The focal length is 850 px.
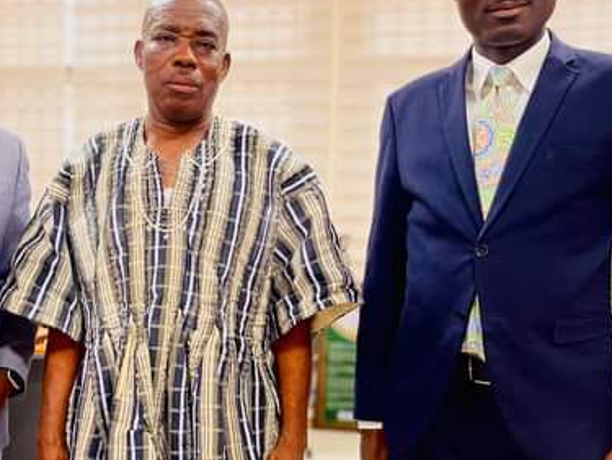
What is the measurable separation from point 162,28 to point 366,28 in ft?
11.4

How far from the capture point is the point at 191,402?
4.21ft

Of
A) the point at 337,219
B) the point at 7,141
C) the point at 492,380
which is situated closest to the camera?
the point at 492,380

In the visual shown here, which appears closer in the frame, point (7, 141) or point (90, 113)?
point (7, 141)

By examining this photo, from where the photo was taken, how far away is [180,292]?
51.6 inches

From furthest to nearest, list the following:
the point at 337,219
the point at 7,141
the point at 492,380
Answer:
the point at 337,219 > the point at 7,141 > the point at 492,380

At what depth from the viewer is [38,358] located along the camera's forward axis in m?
2.76

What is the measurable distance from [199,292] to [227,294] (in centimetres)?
4

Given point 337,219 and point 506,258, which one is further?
point 337,219

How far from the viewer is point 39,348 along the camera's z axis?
2.86m

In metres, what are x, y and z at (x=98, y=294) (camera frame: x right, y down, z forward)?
(-0.33, 0.10, 1.32)

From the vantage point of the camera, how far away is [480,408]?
1295mm

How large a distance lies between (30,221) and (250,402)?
1.61 feet

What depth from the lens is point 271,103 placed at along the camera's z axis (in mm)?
4751

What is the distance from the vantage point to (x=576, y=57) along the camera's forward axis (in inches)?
52.0

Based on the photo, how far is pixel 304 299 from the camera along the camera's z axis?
1.36m

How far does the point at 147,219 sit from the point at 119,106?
12.1 ft

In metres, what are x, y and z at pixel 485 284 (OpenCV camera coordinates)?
(0.26, 0.08, 1.28)

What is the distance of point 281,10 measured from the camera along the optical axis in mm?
4719

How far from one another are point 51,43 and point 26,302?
3.92 m

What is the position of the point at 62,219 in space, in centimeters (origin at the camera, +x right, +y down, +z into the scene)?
(-40, -2, 137)

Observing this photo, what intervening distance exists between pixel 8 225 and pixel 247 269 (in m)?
0.46

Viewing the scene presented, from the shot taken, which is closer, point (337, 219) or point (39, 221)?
point (39, 221)
